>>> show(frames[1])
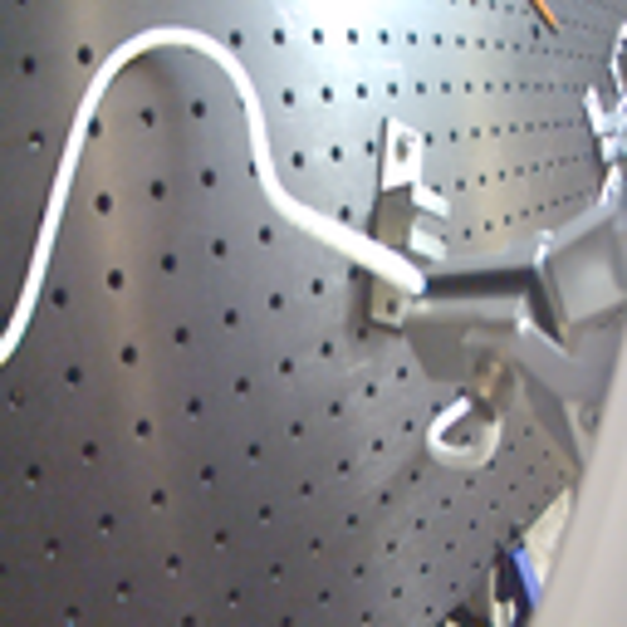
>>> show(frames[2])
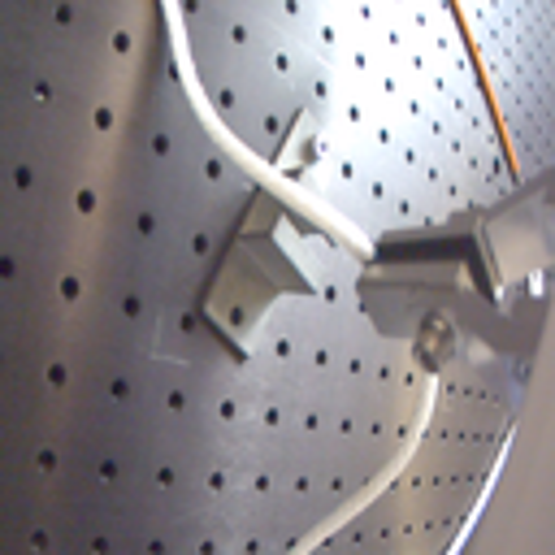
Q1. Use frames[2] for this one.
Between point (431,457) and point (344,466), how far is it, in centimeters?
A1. 8.4

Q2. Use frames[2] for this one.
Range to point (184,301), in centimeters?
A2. 18.2

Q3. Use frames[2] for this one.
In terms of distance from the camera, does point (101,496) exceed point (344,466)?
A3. Nope

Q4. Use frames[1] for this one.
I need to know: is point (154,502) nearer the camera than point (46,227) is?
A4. Nope

